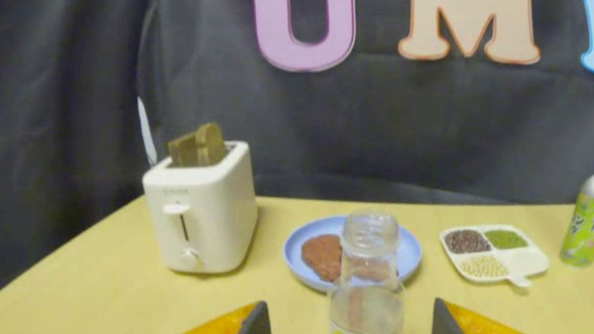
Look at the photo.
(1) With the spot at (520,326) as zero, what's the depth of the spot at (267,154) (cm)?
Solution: 58.6 cm.
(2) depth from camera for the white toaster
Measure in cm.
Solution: 40.9 cm.
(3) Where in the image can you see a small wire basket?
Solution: This image doesn't seem to have a small wire basket in it.
